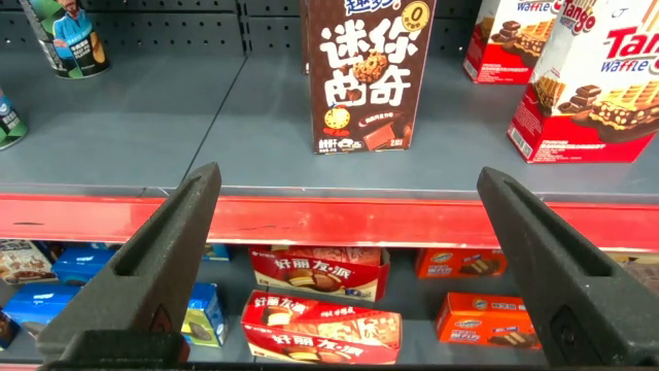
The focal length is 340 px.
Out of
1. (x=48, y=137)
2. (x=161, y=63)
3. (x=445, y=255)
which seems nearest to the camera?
(x=48, y=137)

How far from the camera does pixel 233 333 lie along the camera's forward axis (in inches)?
22.77

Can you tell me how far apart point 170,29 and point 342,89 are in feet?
1.052

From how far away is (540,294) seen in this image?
0.287 ft

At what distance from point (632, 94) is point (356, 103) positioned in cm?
20.8

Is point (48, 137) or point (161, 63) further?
point (161, 63)

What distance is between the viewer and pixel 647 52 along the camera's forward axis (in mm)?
230

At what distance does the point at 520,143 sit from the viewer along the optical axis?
0.990 feet

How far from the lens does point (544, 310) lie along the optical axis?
8.6 centimetres

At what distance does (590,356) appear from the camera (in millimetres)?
70

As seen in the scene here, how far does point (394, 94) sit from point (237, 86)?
21.2 centimetres

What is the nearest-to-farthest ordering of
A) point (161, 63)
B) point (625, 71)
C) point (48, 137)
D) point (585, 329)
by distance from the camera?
point (585, 329) < point (625, 71) < point (48, 137) < point (161, 63)

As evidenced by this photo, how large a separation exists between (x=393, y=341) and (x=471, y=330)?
153 mm

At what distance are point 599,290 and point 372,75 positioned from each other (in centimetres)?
22.2

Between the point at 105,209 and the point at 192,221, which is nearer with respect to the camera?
the point at 192,221

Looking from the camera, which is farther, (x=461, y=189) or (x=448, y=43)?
(x=448, y=43)

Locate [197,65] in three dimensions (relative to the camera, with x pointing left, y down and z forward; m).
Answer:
(0.174, -0.161, 0.443)

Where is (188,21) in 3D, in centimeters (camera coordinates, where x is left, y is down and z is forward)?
(18.6, -22.1, 44.4)

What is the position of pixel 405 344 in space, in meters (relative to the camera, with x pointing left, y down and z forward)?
(-0.130, 0.268, 0.566)

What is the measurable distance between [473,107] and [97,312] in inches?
14.82

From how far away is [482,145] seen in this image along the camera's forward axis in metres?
0.314

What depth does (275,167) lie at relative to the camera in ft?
0.958

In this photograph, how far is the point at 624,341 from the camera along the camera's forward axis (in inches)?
2.43
